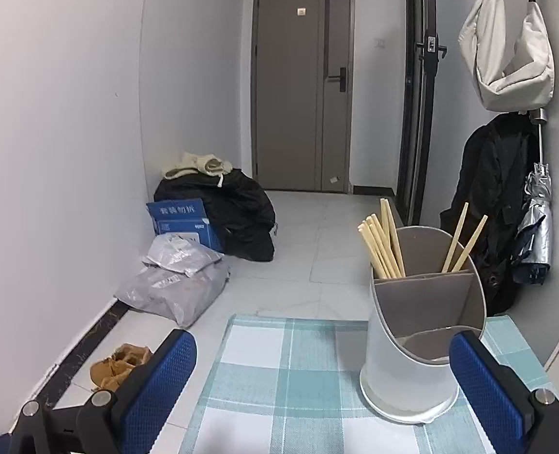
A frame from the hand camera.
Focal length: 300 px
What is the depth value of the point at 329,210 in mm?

Approximately 2147 millimetres

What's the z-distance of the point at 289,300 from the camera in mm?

Approximately 1164 millimetres

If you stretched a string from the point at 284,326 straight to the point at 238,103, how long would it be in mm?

Approximately 2314 millimetres

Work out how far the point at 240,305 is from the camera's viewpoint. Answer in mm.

Approximately 1142 millimetres

